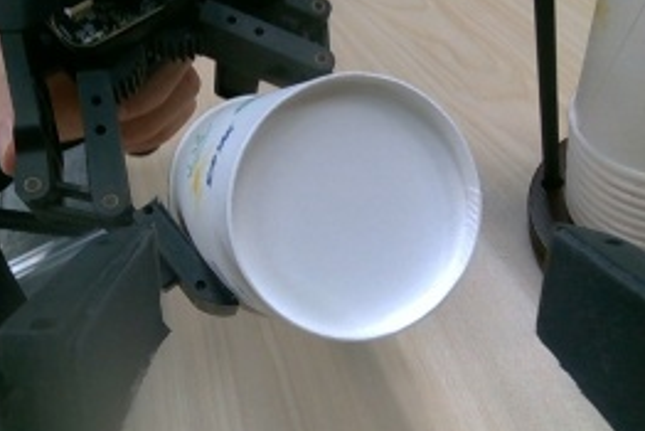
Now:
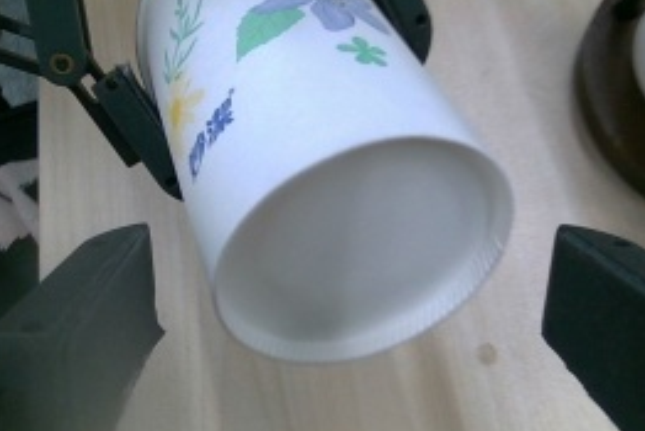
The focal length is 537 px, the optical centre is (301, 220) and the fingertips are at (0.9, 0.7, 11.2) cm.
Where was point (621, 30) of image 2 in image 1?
[553, 196]
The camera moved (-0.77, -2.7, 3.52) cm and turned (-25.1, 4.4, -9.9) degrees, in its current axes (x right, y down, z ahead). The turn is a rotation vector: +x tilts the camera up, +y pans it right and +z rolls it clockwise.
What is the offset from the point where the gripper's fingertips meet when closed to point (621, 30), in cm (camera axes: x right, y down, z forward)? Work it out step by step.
Same point in image 1: (553, 196)
Lens distortion: small
Corrected for the turn = (553, 196) rotated by (25.1, -4.4, 9.9) degrees = (549, -8)
Parallax in x = 549 - 621 = -72 px
Pixels from centre = 549 - 301 = 248 px
Depth = (focal length * move right - pixels from centre * move ahead) / parallax = (537 * (-0.77) - 248 * 3.52) / (-72) = (-413.49 - 872.96) / (-72) = -1286.45 / (-72) = 17.9 cm
Right of the camera = (x - centre x) * depth / focal length = (621 - 301) * 17.9 / 537 = 10.7 cm
Down from the camera = (y - centre y) * depth / focal length = (30 - 220) * 17.9 / 537 = -6.3 cm
From the fingertips = (right, down, depth) - fingertips = (10.7, -6.3, 17.9) - (0.9, 0.7, 11.2) = (9.8, -7.0, 6.7) cm
Between the fingers? no
